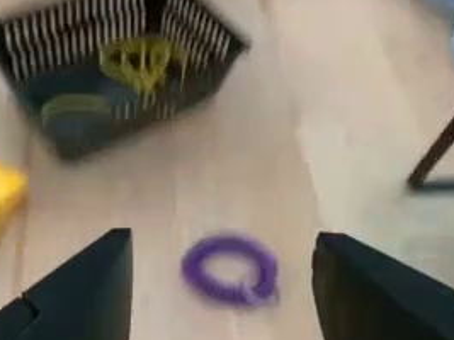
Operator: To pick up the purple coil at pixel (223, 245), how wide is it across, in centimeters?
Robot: Roughly 5.5 centimeters.
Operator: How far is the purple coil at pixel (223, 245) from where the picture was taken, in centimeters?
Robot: Roughly 32.9 centimeters.
